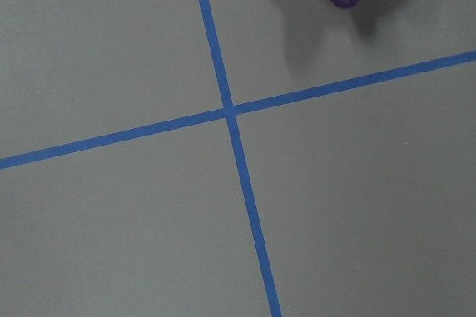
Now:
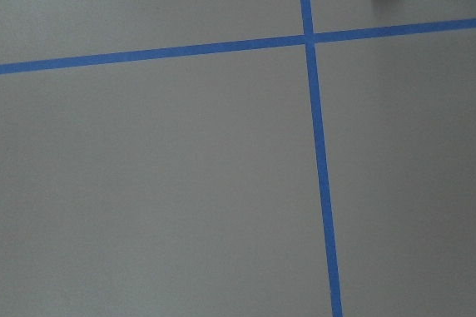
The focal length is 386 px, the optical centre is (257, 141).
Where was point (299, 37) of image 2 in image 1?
[219, 111]
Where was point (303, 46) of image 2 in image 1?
[224, 119]
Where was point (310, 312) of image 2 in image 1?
out of view
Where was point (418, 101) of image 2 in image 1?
[347, 160]
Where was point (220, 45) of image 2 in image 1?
[141, 129]
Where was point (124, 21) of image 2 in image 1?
[40, 117]
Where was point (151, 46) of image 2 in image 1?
[70, 139]
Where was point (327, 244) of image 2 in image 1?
[273, 315]
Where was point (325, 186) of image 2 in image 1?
[264, 258]
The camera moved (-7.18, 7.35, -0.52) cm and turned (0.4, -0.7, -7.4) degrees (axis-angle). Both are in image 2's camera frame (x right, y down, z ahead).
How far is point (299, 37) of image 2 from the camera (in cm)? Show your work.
Same point in image 1: (219, 111)
Lens distortion: small
Without the rotation = (219, 111) rotated by (-0.4, 0.7, 7.4) degrees = (228, 109)
Parallax in y = 109 - 37 = 72 px
Pixels from centre = 109 - 141 = -32 px
Depth = (focal length * move down - pixels from centre * move ahead) / parallax = (386 * 7.35 - (-32) * (-0.52)) / 72 = (2837.1 - 16.64) / 72 = 2820.46 / 72 = 39.2 cm
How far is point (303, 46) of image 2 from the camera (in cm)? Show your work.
Same point in image 1: (224, 119)
Lens distortion: small
Without the rotation = (224, 119) rotated by (-0.4, 0.7, 7.4) degrees = (232, 118)
Parallax in y = 118 - 46 = 72 px
Pixels from centre = 118 - 141 = -23 px
Depth = (focal length * move down - pixels from centre * move ahead) / parallax = (386 * 7.35 - (-23) * (-0.52)) / 72 = (2837.1 - 11.96) / 72 = 2825.14 / 72 = 39.2 cm
